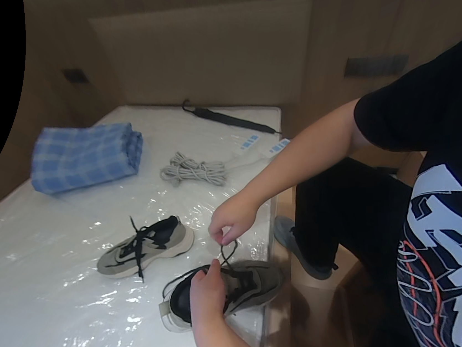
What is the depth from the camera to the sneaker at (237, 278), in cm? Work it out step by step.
Opposite edges: (158, 308), (279, 267)
Physical size parallel to the image plane ~ 27.5 cm
Size in the image = sqrt((279 - 158)**2 + (308 - 267)**2) = 128 px
Focal length ~ 200 px
Distance = focal length * physical size / size in the image = 200 * 27.5 / 128 = 43.0 cm
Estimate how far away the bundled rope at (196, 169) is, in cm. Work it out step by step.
Opposite edges: (161, 168), (225, 183)
Physical size parallel to the image plane ~ 27.1 cm
Size in the image = sqrt((225 - 161)**2 + (183 - 168)**2) = 66 px
Distance = focal length * physical size / size in the image = 200 * 27.1 / 66 = 82.1 cm
